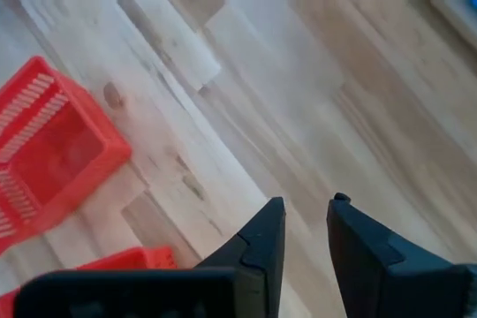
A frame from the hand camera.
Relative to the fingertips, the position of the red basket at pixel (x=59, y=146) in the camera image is higher.
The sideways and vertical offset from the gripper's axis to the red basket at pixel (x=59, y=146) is 25.0 cm left and 3.8 cm down.
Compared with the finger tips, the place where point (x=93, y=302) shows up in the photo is lower.
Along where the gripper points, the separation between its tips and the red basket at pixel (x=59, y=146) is 19.7 cm.
